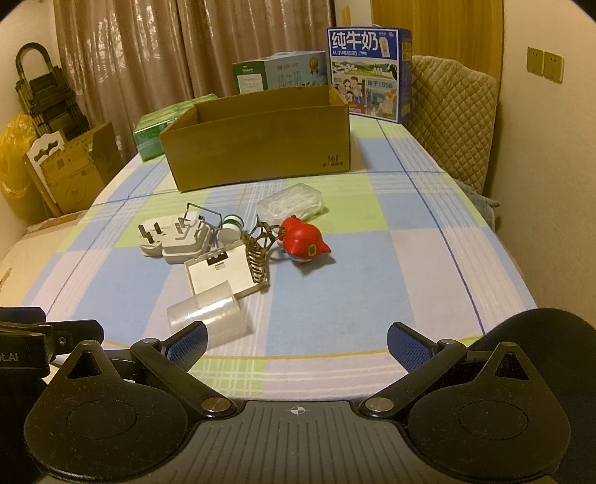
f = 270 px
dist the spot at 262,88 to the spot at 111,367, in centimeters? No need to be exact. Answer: 72 cm
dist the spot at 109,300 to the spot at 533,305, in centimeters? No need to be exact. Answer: 54 cm
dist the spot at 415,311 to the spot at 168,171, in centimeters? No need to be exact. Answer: 62 cm
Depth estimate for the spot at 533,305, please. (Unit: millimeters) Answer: 239 mm
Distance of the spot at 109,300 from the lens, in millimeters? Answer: 317 mm
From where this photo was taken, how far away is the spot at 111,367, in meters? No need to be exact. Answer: 0.06 m
